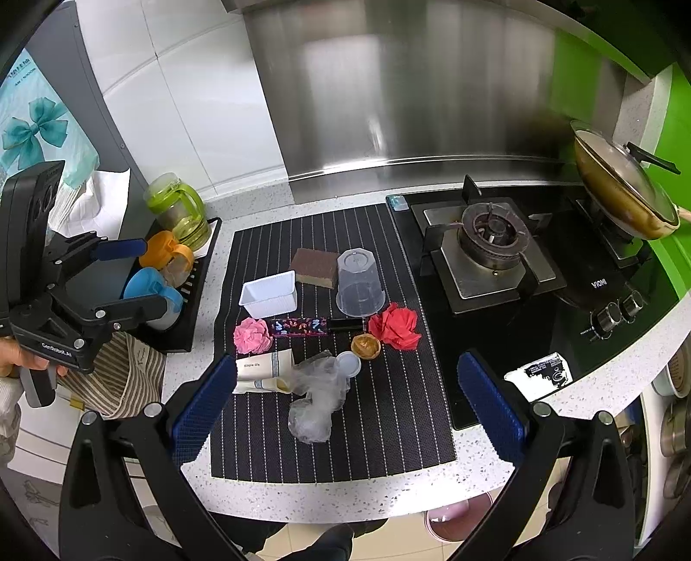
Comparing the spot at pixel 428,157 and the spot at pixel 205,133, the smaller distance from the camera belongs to the spot at pixel 205,133.
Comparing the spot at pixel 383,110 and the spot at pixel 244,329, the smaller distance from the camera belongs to the spot at pixel 244,329.
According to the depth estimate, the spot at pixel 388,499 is 21.6 cm from the camera.
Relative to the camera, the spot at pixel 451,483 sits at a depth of 21.5 cm.
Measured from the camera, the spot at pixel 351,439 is 26.4 cm away.
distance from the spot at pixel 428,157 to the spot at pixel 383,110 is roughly 13.6 cm
